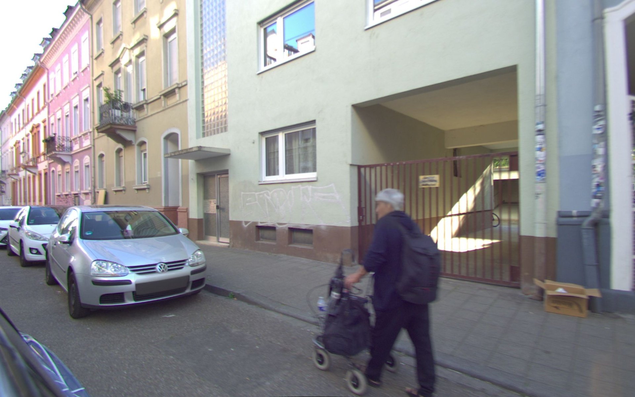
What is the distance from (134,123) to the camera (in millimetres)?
13646

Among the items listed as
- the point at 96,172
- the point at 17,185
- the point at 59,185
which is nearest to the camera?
the point at 96,172

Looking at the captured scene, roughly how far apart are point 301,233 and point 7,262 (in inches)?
312

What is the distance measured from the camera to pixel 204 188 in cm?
1060

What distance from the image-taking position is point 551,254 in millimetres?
4303

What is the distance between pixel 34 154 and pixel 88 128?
14809 mm

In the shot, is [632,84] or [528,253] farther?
[528,253]

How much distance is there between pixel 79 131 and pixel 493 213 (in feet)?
74.9

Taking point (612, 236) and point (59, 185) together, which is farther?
point (59, 185)

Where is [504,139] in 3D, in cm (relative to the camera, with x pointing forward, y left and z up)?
(924, -538, 158)

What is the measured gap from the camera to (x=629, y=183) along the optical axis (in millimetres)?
3864

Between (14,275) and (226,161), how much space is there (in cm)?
522

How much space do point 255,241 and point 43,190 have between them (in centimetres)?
2690

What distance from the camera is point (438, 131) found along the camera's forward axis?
9893mm

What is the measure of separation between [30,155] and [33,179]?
10.7 feet

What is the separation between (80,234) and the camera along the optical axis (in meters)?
5.66

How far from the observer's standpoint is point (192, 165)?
1064 centimetres

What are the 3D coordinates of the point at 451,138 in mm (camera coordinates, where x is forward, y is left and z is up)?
(10211, -4312, 1776)

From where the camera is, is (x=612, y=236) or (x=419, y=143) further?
(x=419, y=143)

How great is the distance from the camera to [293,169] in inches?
326

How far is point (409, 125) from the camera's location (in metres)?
8.37

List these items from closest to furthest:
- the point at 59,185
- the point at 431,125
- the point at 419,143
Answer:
the point at 419,143, the point at 431,125, the point at 59,185

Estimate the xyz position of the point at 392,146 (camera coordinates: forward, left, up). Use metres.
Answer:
(7.66, -1.85, 1.15)
